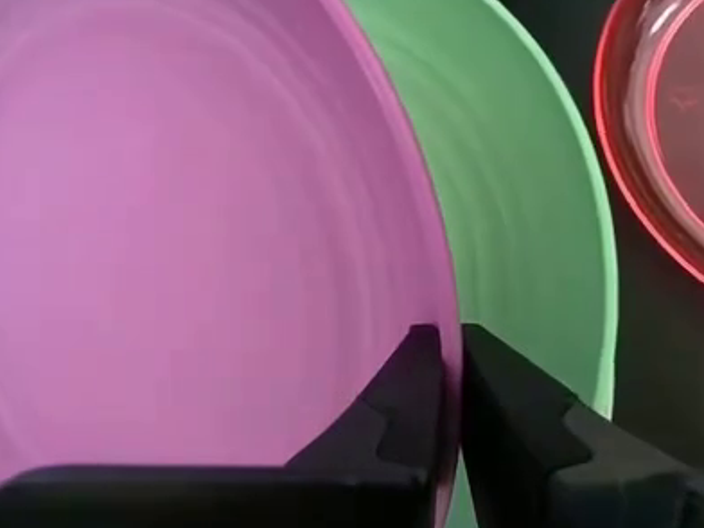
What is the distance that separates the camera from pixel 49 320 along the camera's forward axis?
0.160m

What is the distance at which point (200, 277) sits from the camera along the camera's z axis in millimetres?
140

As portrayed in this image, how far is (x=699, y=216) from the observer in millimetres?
166

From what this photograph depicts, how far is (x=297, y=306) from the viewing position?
130 millimetres

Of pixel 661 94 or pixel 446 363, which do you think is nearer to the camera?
pixel 446 363

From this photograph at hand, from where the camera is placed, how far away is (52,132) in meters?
0.151

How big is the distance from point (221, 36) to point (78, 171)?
0.055 metres

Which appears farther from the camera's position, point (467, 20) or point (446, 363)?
point (467, 20)

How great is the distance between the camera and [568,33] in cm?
19.6

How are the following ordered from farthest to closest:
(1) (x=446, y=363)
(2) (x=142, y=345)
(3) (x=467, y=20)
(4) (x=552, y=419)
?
(3) (x=467, y=20) → (2) (x=142, y=345) → (1) (x=446, y=363) → (4) (x=552, y=419)

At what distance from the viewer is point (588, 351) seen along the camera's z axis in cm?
13.0

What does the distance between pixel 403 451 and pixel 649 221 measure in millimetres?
136

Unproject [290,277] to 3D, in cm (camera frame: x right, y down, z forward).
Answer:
(-1.3, 0.3, 13.0)

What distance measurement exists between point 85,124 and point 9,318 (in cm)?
5.9

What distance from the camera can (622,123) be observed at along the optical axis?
6.88 inches

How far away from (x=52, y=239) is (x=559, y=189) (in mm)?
134

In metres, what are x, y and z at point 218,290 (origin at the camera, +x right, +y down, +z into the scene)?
(-0.031, 0.006, 0.138)

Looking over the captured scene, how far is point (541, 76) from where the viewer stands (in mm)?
155

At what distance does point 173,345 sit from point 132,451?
31 mm

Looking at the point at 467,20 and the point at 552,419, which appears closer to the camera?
the point at 552,419

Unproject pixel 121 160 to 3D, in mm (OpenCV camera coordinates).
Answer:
(-56, -25, 144)

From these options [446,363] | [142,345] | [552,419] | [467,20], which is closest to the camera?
[552,419]
